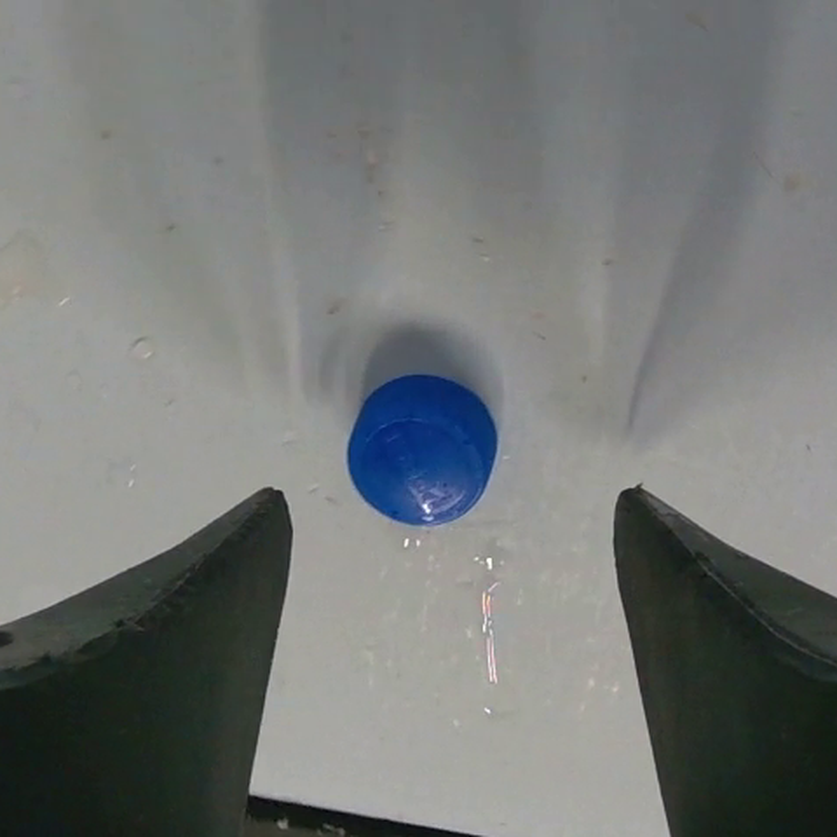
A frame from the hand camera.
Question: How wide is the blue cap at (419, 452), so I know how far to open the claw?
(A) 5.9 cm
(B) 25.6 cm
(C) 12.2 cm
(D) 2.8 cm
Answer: (D) 2.8 cm

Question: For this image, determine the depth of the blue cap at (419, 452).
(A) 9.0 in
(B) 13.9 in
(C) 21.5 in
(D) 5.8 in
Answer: (D) 5.8 in

